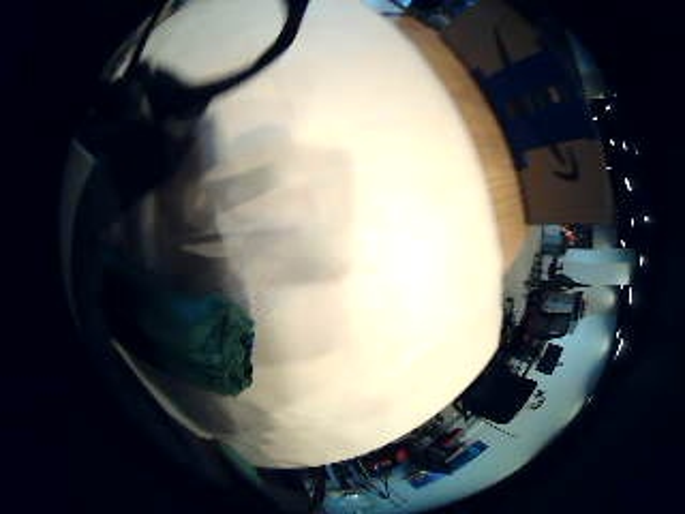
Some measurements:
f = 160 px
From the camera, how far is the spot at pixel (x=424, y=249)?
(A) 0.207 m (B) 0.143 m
(B)
